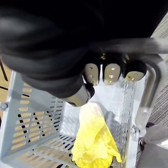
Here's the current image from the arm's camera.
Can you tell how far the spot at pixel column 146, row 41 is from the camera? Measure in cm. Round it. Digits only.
5

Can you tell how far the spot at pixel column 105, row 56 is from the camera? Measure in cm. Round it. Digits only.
8

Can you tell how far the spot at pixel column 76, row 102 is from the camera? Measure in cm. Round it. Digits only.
10

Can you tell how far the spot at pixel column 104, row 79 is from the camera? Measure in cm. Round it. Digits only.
11

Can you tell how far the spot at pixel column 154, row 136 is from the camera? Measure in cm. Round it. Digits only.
22

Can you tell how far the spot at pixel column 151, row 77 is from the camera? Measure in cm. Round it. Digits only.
7

